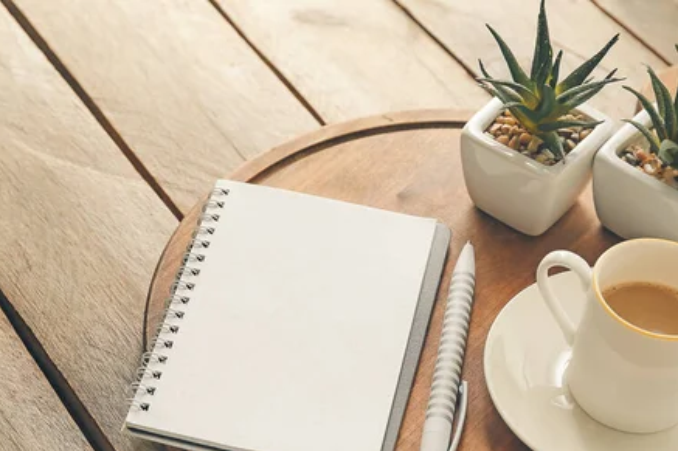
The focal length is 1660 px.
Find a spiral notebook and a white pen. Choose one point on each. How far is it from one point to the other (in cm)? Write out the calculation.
Spiral notebook: pixel (292, 333), depth ≈ 74.4 cm
White pen: pixel (447, 380), depth ≈ 71.9 cm
Difference in the image plane ≈ 7.0 cm
Depth difference = 74.4 − 71.9 = 2.5 cm
Distance = √(difference in the image plane² + depth difference²) = √(7.0² + 2.5²) = 7.4 cm
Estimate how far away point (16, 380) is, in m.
0.810
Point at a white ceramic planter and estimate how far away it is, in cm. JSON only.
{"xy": [523, 174], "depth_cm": 74.8}
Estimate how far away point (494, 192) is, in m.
0.768
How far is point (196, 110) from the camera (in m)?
0.936
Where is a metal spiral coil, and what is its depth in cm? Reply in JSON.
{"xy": [177, 302], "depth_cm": 75.6}
